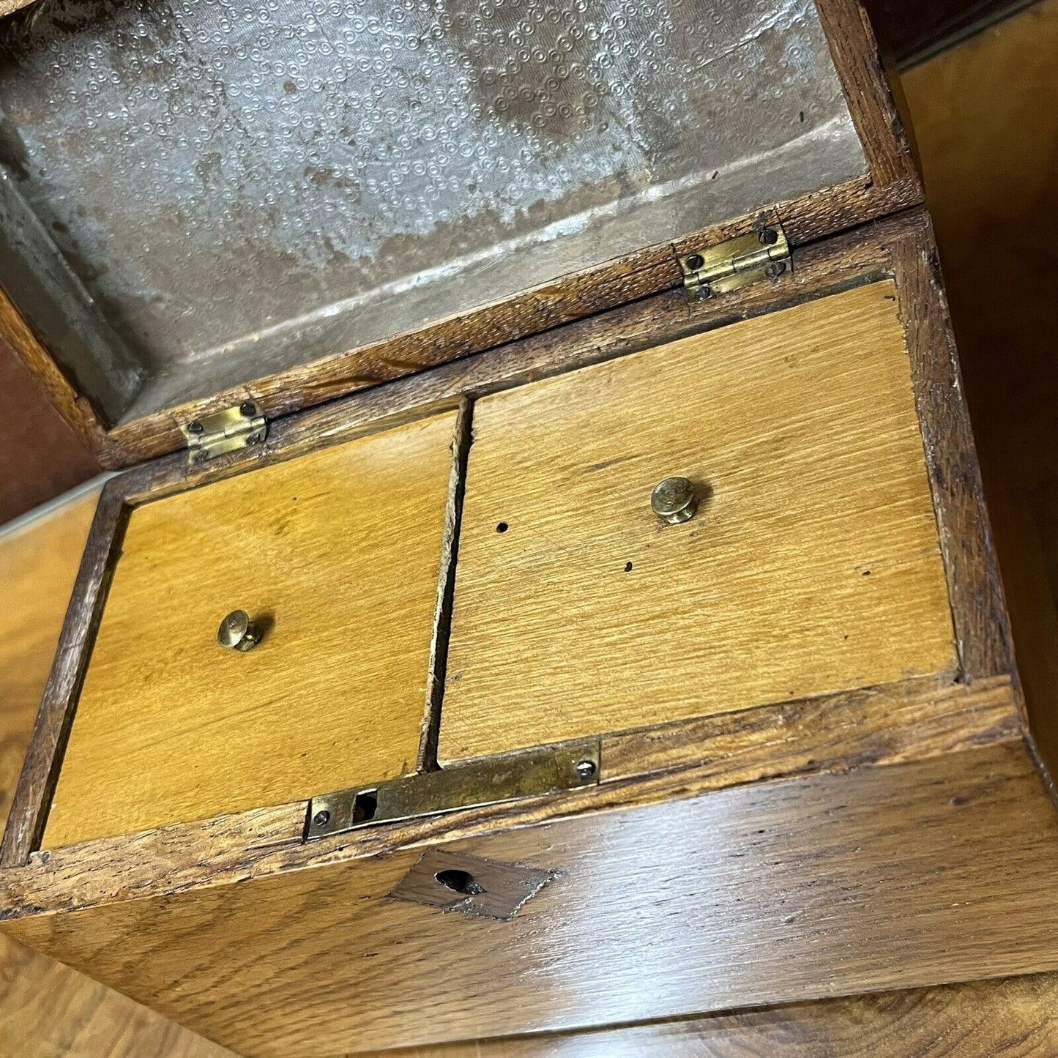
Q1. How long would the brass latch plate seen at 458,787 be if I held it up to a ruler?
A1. 6.0cm

